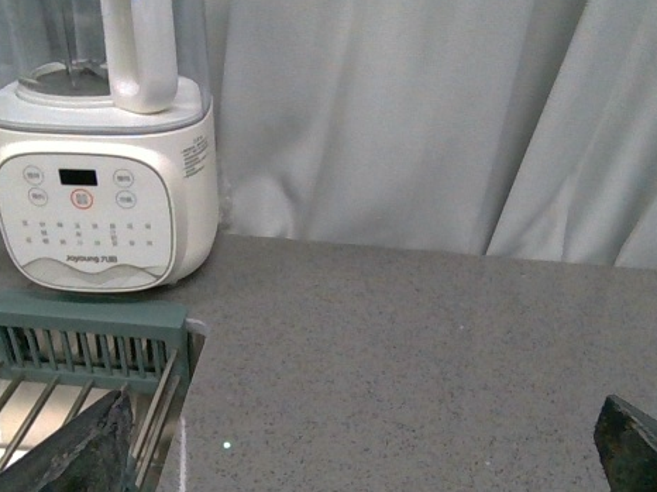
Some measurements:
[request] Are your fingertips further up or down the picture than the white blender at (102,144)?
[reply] Down.
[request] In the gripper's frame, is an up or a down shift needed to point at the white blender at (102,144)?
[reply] Down.
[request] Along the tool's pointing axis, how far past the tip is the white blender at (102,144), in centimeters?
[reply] 37.9 centimeters.
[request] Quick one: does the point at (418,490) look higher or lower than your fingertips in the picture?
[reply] Lower.
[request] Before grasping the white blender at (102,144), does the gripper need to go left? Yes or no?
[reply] Yes.
